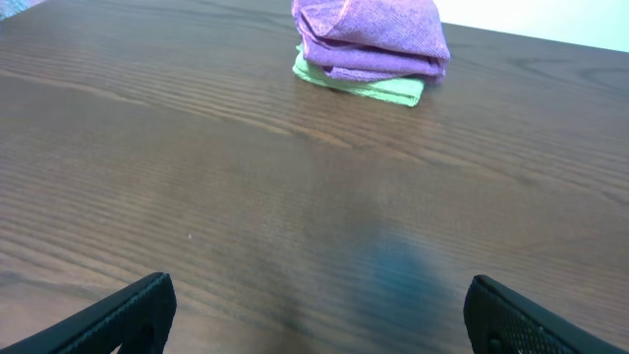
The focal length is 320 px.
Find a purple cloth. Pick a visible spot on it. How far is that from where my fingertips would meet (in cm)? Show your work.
Where the fingertips would meet: pixel (313, 290), depth ≈ 9.5 cm
Purple cloth: pixel (371, 39), depth ≈ 30.4 cm
Ahead = object depth - fingertip depth = 30.4 - 9.5 = 20.9 cm
Right of the fingertips ≈ 5.4 cm
Down from the fingertips ≈ -16.5 cm
Straight-line distance = √(ahead² + right² + down²) = √(20.9² + 5.4² + (-16.5)²) = 27.2 cm
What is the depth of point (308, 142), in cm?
31.6
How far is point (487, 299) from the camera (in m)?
0.08
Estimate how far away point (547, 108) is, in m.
0.38
